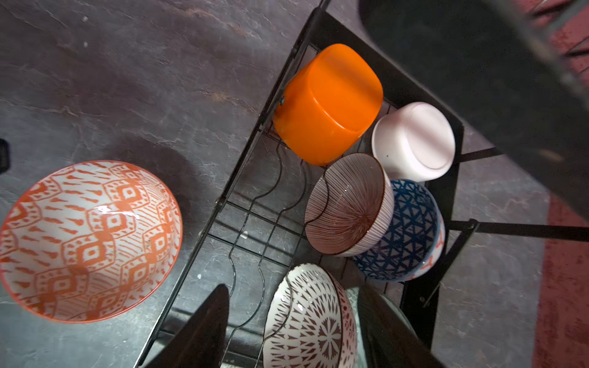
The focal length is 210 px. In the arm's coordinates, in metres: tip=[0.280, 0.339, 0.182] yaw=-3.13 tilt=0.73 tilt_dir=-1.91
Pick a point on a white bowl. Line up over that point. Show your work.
White bowl: pixel (414, 144)
Going straight down, the gripper lands at: (253, 256)
Error right in the image ≈ 0.191 m
Error up in the image ≈ 0.128 m
Image right, in the arm's axes = (cos(yaw), sin(yaw)) = (cos(-3.13), sin(-3.13)) = (-1.000, -0.012)
Image up, in the arm's axes = (-sin(yaw), cos(yaw)) = (0.012, -1.000)
Move = error right · image right + error up · image up = 0.191 · (-1.000, -0.012) + 0.128 · (0.012, -1.000) = (-0.189, -0.130) m
New position = tip + move = (0.280, 0.339) + (-0.189, -0.130) = (0.091, 0.209) m
Distance to move = √((-0.189)² + (-0.130)²) = 0.229 m
Already lined up (within 0.02 m)? 0.229 ≥ 0.02, so no
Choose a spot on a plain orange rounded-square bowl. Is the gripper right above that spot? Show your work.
Plain orange rounded-square bowl: pixel (326, 113)
Going straight down, the gripper lands at: (253, 256)
Error right in the image ≈ 0.053 m
Error up in the image ≈ 0.129 m
Image right, in the arm's axes = (cos(yaw), sin(yaw)) = (cos(-3.13), sin(-3.13)) = (-1.000, -0.012)
Image up, in the arm's axes = (-sin(yaw), cos(yaw)) = (0.012, -1.000)
Move = error right · image right + error up · image up = 0.053 · (-1.000, -0.012) + 0.129 · (0.012, -1.000) = (-0.051, -0.130) m
New position = tip + move = (0.280, 0.339) + (-0.051, -0.130) = (0.229, 0.209) m
Distance to move = √((-0.051)² + (-0.130)²) = 0.140 m
Lined up (within 0.02 m)? 0.140 ≥ 0.02, so no
